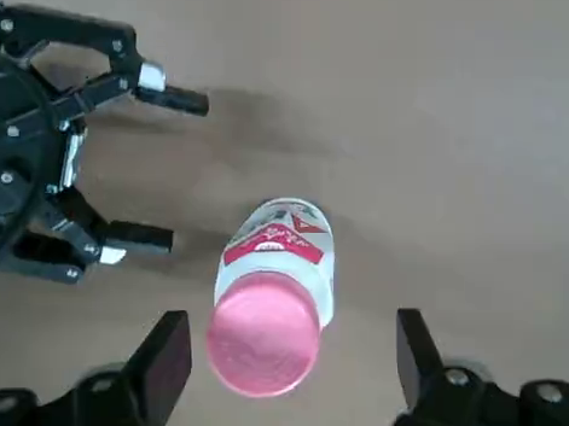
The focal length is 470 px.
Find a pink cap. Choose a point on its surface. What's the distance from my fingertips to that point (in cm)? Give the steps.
Where the fingertips would meet: at (296, 321), depth ≈ 15.6 cm
Pink cap: at (265, 324), depth ≈ 14.9 cm
Forward = object depth − fingertip depth = 14.9 − 15.6 = -0.7 cm
Right of the fingertips ≈ -0.9 cm
Down from the fingertips ≈ -0.2 cm
Distance = √(forward² + right² + down²) = √((-0.7)² + (-0.9)² + (-0.2)²) = 1.2 cm
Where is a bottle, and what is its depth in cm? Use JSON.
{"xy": [273, 301], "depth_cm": 14.9}
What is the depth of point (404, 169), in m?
0.362
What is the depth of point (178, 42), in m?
0.358
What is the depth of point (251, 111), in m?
0.359
